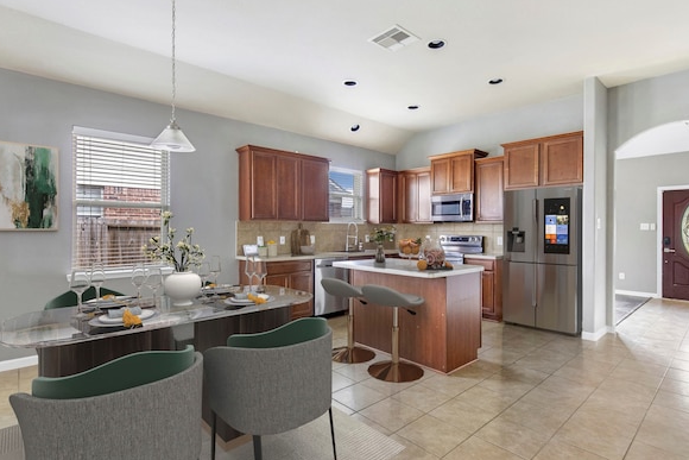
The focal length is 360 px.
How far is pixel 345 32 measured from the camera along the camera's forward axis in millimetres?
3215

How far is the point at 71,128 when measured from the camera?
3.80 meters

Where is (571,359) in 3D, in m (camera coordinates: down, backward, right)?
(1.32, -3.70, 2.33)

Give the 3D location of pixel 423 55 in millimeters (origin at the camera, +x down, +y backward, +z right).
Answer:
(-1788, -3672, 810)

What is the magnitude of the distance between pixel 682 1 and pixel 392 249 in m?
5.06

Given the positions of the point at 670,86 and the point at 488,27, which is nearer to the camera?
the point at 488,27

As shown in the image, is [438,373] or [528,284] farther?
[528,284]

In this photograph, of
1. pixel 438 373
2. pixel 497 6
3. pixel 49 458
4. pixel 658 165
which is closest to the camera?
pixel 49 458

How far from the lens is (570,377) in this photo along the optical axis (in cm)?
326

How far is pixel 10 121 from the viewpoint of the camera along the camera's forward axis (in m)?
3.47

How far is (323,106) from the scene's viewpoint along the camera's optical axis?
208 inches

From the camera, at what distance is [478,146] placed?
5914 millimetres

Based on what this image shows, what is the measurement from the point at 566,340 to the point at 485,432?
2568mm

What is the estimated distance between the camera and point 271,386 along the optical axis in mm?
1755

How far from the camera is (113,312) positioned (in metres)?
2.05

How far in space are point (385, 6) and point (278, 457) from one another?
3252 mm

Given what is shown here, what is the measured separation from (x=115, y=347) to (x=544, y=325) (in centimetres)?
468

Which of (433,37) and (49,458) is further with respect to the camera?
(433,37)

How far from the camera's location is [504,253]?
16.6 ft

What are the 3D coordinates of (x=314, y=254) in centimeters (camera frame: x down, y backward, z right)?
(38, -555, -46)

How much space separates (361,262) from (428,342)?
120 centimetres

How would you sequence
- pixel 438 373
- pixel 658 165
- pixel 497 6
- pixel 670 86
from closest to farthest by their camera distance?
pixel 497 6, pixel 438 373, pixel 670 86, pixel 658 165

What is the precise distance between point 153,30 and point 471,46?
292cm
